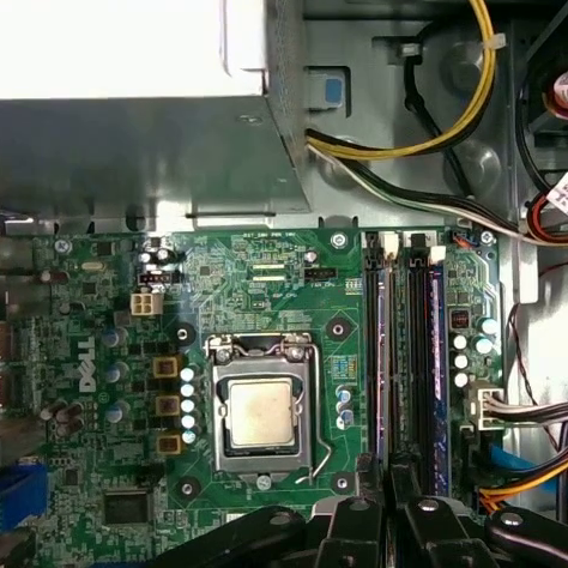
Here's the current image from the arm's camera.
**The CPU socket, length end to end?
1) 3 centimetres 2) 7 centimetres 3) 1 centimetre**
2

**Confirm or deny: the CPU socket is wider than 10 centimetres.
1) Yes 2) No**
2

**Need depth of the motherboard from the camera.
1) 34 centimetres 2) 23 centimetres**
2

